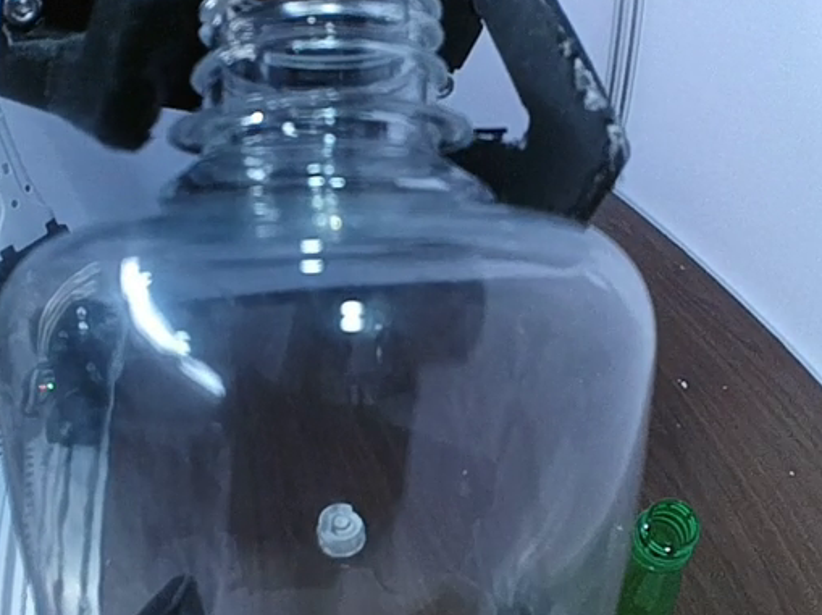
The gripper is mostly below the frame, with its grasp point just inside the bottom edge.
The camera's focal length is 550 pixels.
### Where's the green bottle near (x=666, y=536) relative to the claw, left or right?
right

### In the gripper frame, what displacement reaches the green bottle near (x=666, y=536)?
139 mm right, 80 mm down and 76 mm forward

